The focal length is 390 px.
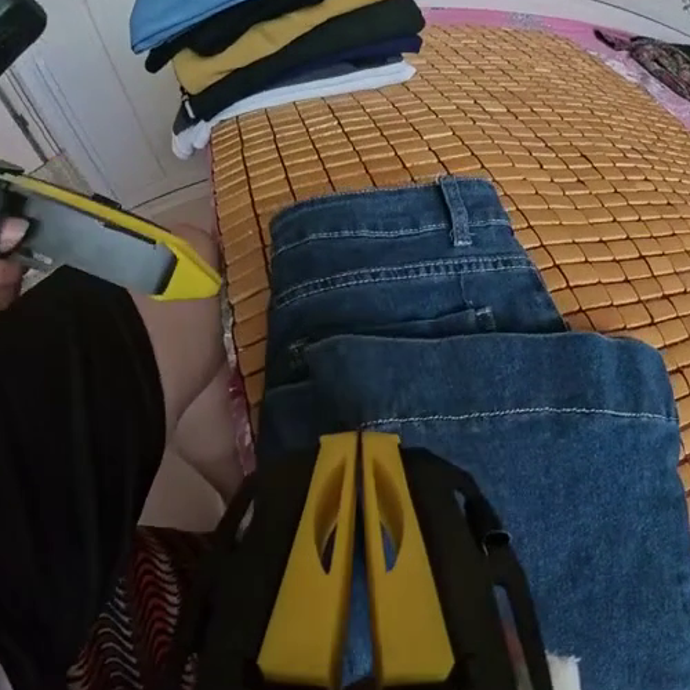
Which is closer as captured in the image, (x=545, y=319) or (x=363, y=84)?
(x=545, y=319)

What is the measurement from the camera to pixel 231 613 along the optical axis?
0.188ft

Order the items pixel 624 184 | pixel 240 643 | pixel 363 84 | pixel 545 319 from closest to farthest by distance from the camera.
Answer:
pixel 240 643 → pixel 545 319 → pixel 624 184 → pixel 363 84

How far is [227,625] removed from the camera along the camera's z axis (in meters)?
0.06

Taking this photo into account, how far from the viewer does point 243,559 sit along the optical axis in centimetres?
6.9

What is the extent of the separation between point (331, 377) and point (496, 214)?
18.2 centimetres

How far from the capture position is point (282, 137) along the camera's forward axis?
17.78 inches

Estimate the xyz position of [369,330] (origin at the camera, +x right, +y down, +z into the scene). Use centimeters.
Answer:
(1.5, -1.0, 25.3)

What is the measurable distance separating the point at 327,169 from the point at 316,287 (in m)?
0.20

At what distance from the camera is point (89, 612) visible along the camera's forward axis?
7.71 inches

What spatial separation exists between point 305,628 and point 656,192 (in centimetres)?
58.0

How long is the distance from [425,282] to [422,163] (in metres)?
0.21

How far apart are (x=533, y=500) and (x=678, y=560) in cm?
12.2

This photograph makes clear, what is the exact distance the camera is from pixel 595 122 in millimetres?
477

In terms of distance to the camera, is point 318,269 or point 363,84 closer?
point 318,269

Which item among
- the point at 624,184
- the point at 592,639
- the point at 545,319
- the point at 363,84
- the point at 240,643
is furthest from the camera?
the point at 363,84

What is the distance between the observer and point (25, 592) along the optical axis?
0.15 m

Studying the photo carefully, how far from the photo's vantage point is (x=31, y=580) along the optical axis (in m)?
0.16

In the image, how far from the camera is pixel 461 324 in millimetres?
253

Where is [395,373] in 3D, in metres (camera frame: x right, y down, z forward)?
(0.030, 0.017, 0.233)

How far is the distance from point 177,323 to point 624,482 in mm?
349

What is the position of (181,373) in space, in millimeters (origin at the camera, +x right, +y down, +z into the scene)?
(-134, 19, 304)
